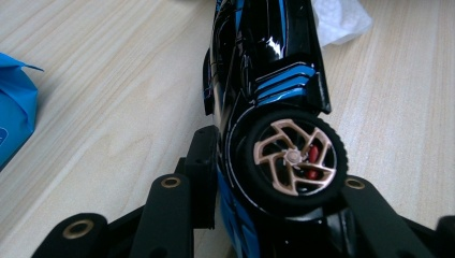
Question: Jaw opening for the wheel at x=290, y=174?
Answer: 2.9 cm

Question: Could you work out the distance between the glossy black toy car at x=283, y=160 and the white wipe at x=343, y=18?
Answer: 12.3 cm

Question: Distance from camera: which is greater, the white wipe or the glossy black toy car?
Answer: the white wipe

